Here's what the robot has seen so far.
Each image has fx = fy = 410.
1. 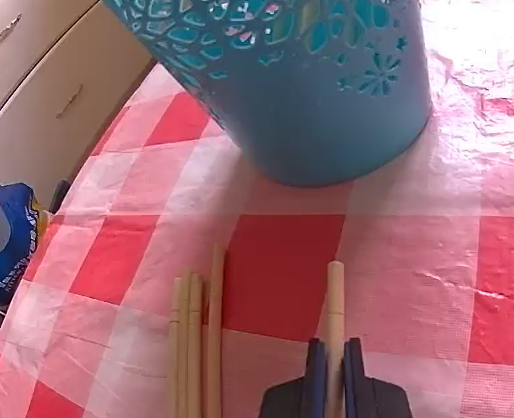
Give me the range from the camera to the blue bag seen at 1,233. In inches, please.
The blue bag seen at 1,233 sits 24.7 inches from the camera.

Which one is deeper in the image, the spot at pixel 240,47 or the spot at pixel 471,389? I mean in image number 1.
From the camera's viewpoint, the farther of the spot at pixel 471,389 and the spot at pixel 240,47 is the spot at pixel 240,47.

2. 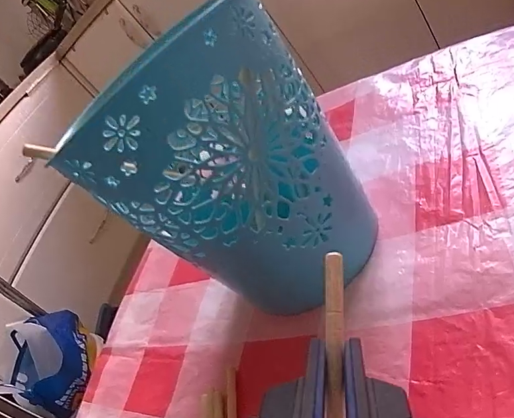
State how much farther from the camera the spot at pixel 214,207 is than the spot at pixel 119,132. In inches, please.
Seen from the camera, the spot at pixel 214,207 lies further off than the spot at pixel 119,132 by about 1.1 inches.

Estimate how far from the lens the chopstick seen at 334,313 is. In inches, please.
Measured from the camera, the chopstick seen at 334,313 is 5.2 inches away.

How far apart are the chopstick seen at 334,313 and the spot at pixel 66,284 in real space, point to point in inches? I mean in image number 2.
distance from the chopstick seen at 334,313 to the spot at pixel 66,284 is roughly 50.2 inches

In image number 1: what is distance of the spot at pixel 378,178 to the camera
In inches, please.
The range from the camera to the spot at pixel 378,178 is 6.8 inches.

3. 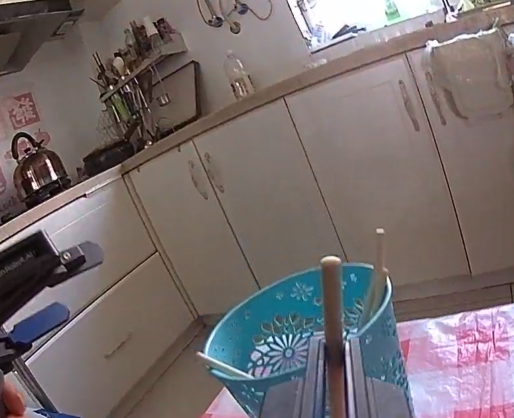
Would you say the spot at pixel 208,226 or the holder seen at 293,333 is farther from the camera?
Given the spot at pixel 208,226 and the holder seen at 293,333, the farther one from the lens is the spot at pixel 208,226.

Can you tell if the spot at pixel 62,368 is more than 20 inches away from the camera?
Yes

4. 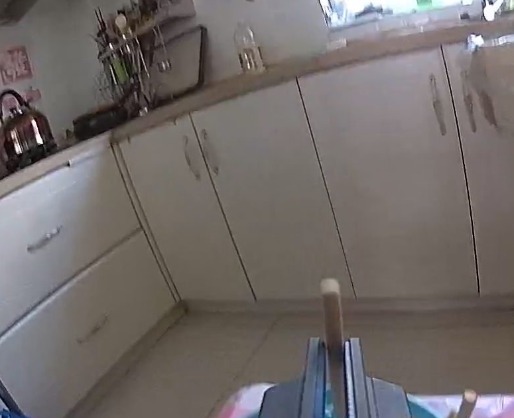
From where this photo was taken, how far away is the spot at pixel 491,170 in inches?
Measured from the camera, the spot at pixel 491,170 is 33.4 inches away.

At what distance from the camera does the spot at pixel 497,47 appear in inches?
The depth of the spot at pixel 497,47 is 24.8 inches.

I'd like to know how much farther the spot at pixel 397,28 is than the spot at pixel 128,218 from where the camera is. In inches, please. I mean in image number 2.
The depth of the spot at pixel 397,28 exceeds that of the spot at pixel 128,218 by 30.7 inches.

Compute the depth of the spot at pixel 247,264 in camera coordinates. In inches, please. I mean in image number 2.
The scene depth at the spot at pixel 247,264 is 8.0 inches.

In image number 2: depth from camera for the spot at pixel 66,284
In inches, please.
From where the picture was taken, the spot at pixel 66,284 is about 47.7 inches away.

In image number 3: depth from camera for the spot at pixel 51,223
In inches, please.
The distance from the camera to the spot at pixel 51,223 comes out to 49.8 inches.

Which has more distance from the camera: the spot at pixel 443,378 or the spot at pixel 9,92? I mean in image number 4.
Of the spot at pixel 9,92 and the spot at pixel 443,378, the more remote from the camera is the spot at pixel 9,92.

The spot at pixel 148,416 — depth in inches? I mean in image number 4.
The range from the camera to the spot at pixel 148,416 is 43.4 inches.

